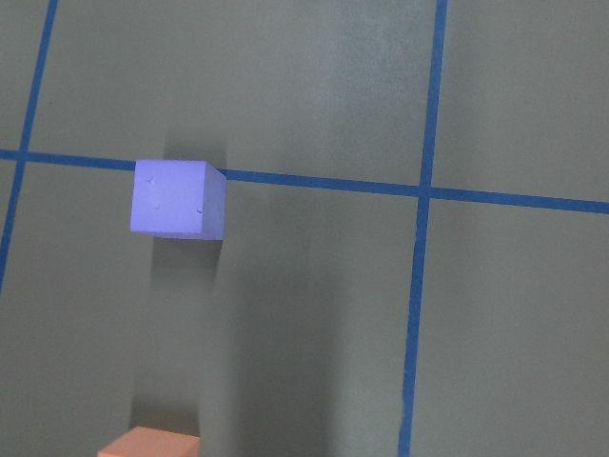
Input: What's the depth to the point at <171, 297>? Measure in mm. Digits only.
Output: 412
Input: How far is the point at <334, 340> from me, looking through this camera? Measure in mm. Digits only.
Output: 391
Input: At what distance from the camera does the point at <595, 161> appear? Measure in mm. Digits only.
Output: 387
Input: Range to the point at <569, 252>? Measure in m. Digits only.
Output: 0.380
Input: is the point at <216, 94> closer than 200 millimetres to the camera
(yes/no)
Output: no
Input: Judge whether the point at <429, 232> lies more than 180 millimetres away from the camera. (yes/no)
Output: yes
